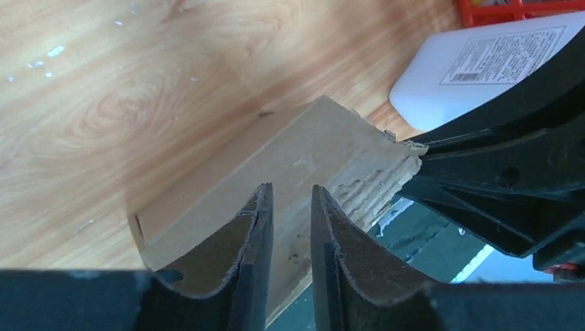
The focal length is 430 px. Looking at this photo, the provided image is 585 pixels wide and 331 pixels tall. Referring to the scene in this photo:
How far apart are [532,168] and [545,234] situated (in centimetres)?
3.8

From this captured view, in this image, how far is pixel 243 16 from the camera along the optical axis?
280 mm

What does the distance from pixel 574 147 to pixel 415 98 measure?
0.658 ft

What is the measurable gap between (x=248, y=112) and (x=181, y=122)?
0.152 ft

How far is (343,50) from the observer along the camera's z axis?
32.0 cm

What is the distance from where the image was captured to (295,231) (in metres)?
0.16

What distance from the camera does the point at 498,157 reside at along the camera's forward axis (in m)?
0.15

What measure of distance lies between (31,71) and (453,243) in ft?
1.19

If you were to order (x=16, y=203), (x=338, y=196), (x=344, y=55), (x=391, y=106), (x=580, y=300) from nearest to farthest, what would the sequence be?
(x=580, y=300), (x=338, y=196), (x=16, y=203), (x=344, y=55), (x=391, y=106)

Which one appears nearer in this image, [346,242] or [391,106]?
[346,242]

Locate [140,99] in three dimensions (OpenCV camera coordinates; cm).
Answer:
(-9.3, -4.1, 25.8)

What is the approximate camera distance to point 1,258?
0.24 meters

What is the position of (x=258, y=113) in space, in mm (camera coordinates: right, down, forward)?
(-24, -36, 296)

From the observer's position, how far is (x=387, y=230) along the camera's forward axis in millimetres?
365

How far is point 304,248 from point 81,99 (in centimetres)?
16.8

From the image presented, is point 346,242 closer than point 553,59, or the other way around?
point 346,242

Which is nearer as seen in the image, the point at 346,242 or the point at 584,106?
the point at 346,242

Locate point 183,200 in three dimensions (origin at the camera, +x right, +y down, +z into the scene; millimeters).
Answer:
(-60, 19, 235)

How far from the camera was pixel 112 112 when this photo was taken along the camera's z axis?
25.2 centimetres

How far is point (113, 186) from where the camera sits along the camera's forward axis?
0.26 metres

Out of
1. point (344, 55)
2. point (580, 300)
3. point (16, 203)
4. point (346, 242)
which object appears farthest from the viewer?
point (344, 55)

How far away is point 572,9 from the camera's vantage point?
274 millimetres

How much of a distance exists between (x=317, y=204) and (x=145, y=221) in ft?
0.48
